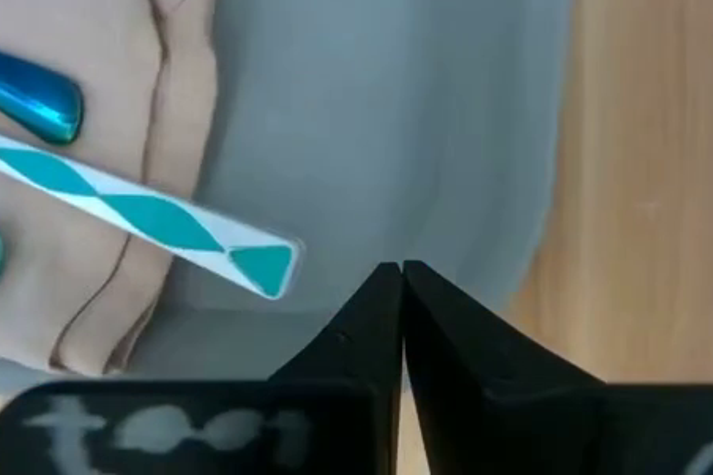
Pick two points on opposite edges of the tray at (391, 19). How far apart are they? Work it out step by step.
Physical size ≈ 8.9 cm
Opposite edges: (215, 127), (553, 161)
Apparent size = √((553 - 215)² + (161 - 127)²) = 340 px
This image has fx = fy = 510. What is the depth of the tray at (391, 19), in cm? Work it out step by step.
Depth = focal length × physical size / apparent size = 510 × 8.9 / 340 = 13.3 cm
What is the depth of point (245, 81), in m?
0.14
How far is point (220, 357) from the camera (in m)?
0.14
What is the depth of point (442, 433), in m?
0.07
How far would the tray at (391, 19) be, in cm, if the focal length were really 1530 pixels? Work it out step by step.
Depth = focal length × physical size / apparent size = 1530 × 8.9 / 340 = 40.0 cm
